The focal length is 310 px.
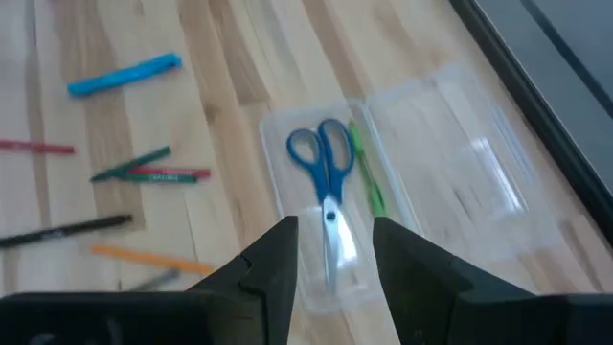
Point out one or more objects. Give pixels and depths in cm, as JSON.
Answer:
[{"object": "thin green pen", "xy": [368, 176], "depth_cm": 36.2}]

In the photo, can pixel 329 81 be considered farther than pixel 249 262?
Yes

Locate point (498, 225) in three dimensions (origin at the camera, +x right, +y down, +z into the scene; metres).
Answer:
(0.221, 0.059, 0.358)

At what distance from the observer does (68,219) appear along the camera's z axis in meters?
0.320

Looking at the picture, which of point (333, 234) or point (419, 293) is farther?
point (333, 234)

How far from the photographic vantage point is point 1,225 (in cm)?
31.2

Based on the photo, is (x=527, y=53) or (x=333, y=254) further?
(x=527, y=53)

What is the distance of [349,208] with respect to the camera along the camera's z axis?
1.146 feet

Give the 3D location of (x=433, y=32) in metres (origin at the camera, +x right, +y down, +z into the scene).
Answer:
(0.186, -0.211, 0.457)

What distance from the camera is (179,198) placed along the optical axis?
13.30 inches

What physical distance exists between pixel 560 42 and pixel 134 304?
7.391 ft

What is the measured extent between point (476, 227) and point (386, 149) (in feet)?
0.445

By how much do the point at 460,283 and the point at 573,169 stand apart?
43.7 centimetres

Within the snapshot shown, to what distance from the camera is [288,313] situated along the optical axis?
0.085 m

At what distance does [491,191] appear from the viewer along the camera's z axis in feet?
1.223

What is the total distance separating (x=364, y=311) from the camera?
313 millimetres

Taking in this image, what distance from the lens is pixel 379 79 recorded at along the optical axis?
16.44 inches

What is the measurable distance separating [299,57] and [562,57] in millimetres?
1856
